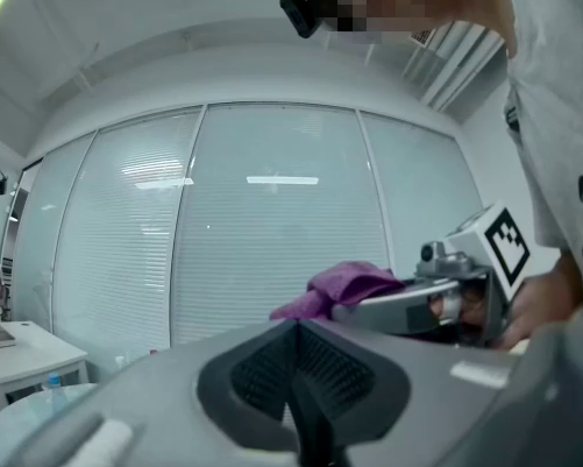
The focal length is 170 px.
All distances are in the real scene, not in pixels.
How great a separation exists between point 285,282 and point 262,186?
507 mm

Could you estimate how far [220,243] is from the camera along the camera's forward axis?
813 millimetres

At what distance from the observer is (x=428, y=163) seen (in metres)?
1.09

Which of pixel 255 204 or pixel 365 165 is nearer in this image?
pixel 255 204

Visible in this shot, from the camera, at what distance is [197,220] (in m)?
0.83

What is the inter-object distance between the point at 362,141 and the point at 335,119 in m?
0.25

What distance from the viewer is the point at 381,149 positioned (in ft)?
3.50

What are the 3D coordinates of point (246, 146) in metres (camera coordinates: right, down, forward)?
(-0.272, -0.527, 0.971)

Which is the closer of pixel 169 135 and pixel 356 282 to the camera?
pixel 356 282

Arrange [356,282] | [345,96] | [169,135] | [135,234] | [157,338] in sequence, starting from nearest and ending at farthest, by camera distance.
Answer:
[356,282] → [157,338] → [135,234] → [169,135] → [345,96]

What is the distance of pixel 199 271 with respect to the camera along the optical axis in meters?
0.77

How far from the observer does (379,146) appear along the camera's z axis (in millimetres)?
1075

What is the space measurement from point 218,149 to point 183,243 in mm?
590

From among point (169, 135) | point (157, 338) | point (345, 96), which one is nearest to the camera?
point (157, 338)

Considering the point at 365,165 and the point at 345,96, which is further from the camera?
the point at 345,96

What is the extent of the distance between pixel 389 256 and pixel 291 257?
20.62 inches

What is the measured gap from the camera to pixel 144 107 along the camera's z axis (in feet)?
3.30

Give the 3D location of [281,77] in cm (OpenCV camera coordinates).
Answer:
(-8.4, -129.3, 116.4)

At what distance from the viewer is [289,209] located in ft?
2.91

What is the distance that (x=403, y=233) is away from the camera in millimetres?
917

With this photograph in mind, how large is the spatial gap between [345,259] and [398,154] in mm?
879

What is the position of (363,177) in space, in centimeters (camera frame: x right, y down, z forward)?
(43.3, -33.6, 98.3)

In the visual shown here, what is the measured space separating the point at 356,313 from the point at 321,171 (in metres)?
0.95
